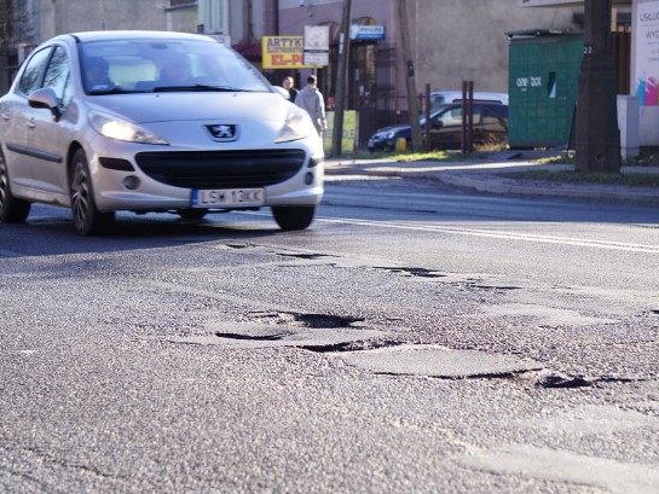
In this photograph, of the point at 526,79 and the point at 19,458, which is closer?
the point at 19,458

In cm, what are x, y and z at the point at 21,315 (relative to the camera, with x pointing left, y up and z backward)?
(152, -34, -718)

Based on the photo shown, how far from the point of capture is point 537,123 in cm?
3357

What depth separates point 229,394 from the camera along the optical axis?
518 centimetres

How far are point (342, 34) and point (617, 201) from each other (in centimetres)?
1710

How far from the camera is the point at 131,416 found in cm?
484

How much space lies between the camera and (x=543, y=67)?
110 ft

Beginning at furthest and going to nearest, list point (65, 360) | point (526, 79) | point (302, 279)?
point (526, 79) → point (302, 279) → point (65, 360)

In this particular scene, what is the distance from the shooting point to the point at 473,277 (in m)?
8.56

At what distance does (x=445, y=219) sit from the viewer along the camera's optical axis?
1369 centimetres

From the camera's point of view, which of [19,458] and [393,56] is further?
[393,56]

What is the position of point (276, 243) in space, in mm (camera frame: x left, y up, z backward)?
(395, 27, -10781)

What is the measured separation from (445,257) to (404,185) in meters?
13.0

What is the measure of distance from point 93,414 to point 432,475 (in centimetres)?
139

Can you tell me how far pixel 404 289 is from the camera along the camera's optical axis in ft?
26.3

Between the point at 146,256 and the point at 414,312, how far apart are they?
3.25 metres

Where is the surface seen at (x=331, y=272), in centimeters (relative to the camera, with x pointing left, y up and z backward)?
(-1, -15, -883)

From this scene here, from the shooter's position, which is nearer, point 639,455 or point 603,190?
point 639,455

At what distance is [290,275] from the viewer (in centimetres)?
866

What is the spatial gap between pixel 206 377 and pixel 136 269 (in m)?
3.67

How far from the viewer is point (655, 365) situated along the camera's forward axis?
5588mm

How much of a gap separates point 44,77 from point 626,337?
7.88m

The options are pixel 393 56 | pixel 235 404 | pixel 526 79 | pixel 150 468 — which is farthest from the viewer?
pixel 393 56
